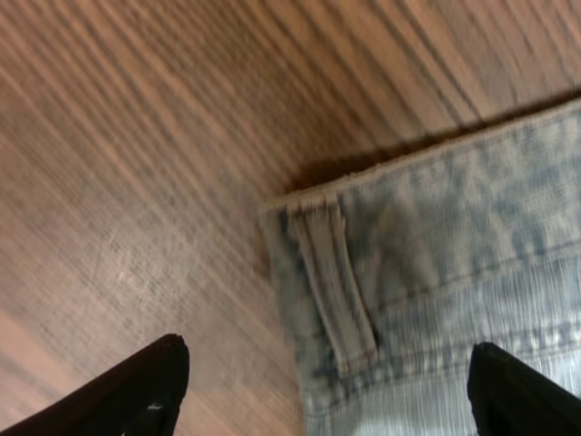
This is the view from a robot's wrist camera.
[INFO] finger-to-denim shorts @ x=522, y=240 gap (cm): 7.0
